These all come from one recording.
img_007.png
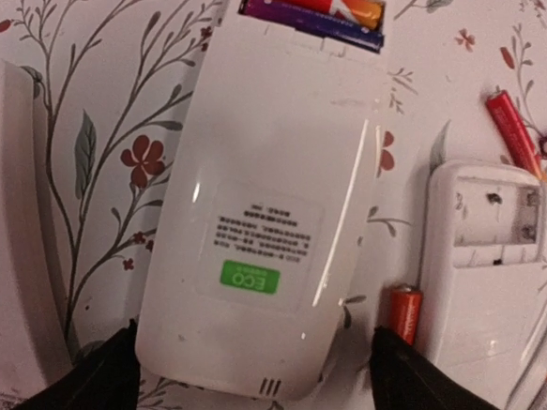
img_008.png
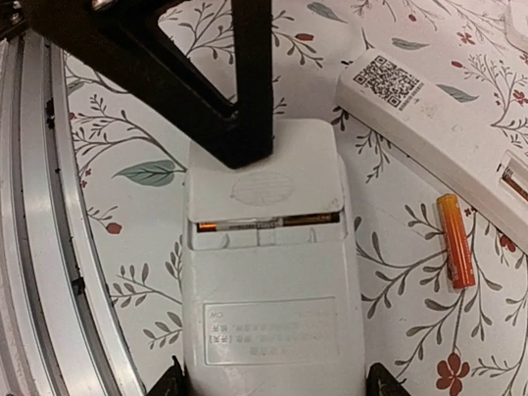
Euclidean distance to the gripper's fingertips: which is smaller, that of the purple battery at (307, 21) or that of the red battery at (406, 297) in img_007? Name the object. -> the red battery
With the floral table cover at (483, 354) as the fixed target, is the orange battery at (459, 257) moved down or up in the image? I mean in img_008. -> down
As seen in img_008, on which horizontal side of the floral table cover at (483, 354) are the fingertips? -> left
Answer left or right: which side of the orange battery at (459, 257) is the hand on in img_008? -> left
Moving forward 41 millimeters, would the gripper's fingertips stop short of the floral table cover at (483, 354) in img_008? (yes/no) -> no
